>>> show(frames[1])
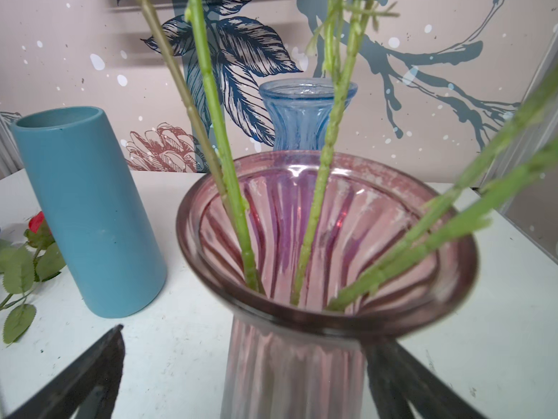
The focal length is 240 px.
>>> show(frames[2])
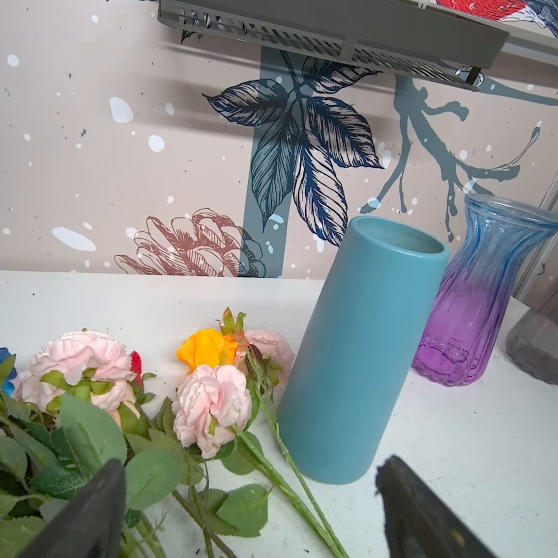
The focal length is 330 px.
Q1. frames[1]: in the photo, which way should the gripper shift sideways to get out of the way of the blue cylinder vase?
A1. right

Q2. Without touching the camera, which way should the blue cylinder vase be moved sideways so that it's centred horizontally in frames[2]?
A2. left

